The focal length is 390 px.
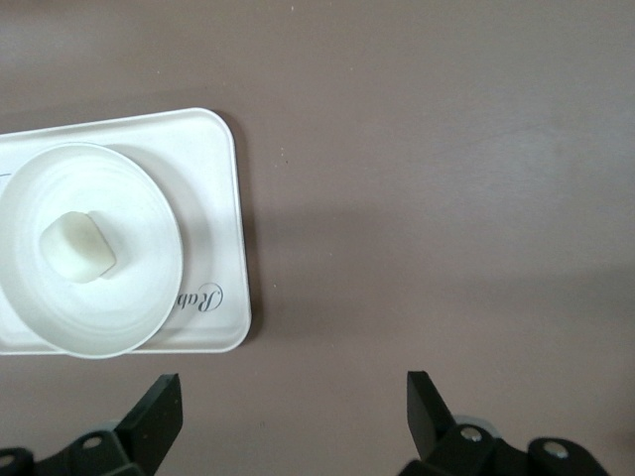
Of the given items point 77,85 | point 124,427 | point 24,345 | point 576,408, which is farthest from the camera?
point 24,345

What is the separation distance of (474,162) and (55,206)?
1.272ft

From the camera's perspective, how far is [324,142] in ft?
1.074

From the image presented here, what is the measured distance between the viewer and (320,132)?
1.073ft

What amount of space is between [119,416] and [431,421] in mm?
390

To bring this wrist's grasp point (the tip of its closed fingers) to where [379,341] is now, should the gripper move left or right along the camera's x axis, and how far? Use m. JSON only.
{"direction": "right", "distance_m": 0.063}

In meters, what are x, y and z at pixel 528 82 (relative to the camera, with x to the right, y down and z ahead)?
(0.162, -0.122, 0.296)

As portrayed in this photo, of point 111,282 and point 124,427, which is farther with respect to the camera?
point 111,282

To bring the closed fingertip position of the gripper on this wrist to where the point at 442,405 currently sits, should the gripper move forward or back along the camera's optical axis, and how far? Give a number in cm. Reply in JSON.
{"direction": "back", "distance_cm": 4.2}

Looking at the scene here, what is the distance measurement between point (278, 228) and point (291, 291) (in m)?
0.057

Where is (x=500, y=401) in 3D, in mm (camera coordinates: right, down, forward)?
(154, 138, 325)

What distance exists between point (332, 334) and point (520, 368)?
16.0 cm

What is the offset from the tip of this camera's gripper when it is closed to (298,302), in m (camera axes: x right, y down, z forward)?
(-0.009, -0.003, 0.183)

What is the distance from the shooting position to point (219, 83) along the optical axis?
0.338 meters

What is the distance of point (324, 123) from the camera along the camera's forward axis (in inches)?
12.82

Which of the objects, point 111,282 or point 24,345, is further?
point 24,345

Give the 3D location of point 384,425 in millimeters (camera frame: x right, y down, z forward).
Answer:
(58, 169, 345)

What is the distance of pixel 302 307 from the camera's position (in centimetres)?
34.7

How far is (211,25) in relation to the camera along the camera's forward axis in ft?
1.094

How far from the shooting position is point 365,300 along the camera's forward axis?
33.6 centimetres

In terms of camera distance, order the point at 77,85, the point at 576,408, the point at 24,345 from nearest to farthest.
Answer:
1. the point at 576,408
2. the point at 77,85
3. the point at 24,345

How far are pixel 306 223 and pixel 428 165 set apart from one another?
0.373 ft

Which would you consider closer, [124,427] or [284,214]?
[124,427]

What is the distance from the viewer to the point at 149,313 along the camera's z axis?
36.6 centimetres

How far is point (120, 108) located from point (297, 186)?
18.5 cm

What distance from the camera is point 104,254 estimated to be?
0.351 meters

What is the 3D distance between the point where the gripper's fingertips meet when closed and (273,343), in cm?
19.8
